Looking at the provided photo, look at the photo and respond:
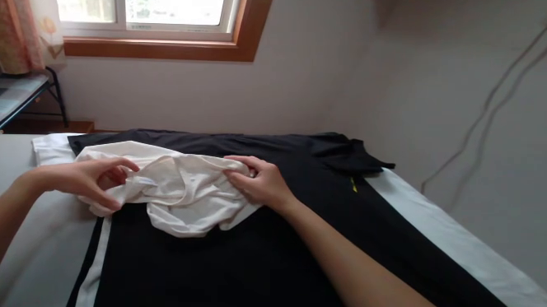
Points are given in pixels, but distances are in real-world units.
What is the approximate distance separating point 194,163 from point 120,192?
0.13 meters

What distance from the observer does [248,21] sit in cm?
106.3

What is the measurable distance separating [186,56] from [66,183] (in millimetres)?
1048

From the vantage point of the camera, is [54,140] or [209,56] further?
[209,56]

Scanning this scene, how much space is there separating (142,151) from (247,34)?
0.95 meters

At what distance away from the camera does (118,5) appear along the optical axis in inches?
33.23

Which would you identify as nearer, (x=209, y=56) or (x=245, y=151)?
(x=245, y=151)

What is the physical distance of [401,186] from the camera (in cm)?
60.1

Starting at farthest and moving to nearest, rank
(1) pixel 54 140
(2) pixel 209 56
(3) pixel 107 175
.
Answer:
(2) pixel 209 56, (1) pixel 54 140, (3) pixel 107 175

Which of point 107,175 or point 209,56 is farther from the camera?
point 209,56

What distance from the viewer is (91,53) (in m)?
0.91

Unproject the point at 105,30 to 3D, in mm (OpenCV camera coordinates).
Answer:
(-674, -699, 877)

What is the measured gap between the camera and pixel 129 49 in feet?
3.17

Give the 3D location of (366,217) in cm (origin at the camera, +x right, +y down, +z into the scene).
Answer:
(12.8, 12.7, 53.6)

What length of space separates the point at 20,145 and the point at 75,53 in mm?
825

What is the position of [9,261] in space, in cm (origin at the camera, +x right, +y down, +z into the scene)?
(-31.7, 19.2, 26.4)

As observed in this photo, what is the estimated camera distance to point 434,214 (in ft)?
1.85

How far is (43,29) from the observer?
725mm

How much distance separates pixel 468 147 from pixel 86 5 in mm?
7970

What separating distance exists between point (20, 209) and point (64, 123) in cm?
114.0

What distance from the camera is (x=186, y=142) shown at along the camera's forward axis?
55.1 cm

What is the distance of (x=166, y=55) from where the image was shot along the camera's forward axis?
3.437 ft

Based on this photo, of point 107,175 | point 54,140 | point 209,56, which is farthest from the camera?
point 209,56
